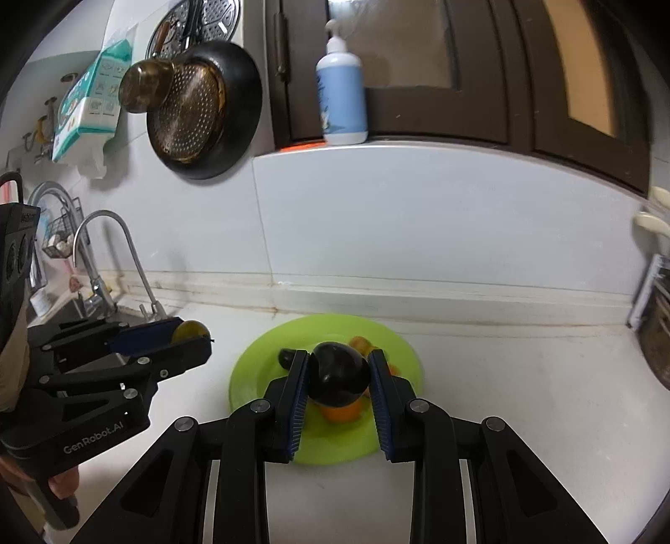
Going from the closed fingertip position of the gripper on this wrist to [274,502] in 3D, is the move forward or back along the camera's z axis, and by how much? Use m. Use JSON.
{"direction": "forward", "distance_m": 0.035}

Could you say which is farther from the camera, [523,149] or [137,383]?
[523,149]

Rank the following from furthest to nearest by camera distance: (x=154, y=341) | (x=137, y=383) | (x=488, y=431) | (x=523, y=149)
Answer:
(x=523, y=149)
(x=154, y=341)
(x=137, y=383)
(x=488, y=431)

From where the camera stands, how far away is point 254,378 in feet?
0.927

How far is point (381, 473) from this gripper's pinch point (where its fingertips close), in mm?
149

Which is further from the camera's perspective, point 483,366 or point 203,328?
point 483,366

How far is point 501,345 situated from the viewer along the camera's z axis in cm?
30.5

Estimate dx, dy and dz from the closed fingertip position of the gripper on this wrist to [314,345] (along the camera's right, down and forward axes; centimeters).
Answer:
(-3.3, 4.1, 21.0)

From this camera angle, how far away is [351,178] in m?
0.303

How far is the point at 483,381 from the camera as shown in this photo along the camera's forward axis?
262mm

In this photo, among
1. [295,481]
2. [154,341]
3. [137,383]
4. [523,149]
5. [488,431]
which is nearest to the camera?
[488,431]

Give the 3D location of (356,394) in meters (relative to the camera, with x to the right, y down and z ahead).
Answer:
(0.008, 0.046, 0.103)

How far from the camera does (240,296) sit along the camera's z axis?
429 mm

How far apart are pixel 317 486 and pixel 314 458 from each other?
1.15 inches

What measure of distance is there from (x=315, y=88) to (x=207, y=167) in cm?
19.8

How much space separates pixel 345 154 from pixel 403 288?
200 millimetres

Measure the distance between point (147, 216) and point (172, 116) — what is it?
239mm

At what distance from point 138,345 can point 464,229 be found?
36.0 centimetres

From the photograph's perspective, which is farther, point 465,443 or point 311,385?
point 311,385

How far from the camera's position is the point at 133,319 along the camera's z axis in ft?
1.482

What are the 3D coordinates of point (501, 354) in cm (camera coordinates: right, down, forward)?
(22.1, 9.2, 29.2)

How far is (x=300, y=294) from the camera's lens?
0.397m

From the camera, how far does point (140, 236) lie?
43.8 cm

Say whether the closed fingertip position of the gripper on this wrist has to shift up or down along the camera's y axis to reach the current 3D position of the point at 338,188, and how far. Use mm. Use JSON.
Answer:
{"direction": "up", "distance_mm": 163}

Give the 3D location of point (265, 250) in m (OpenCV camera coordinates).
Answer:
(-0.113, -0.056, 0.386)

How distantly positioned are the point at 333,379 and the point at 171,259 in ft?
1.623

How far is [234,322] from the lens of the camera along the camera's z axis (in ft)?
1.330
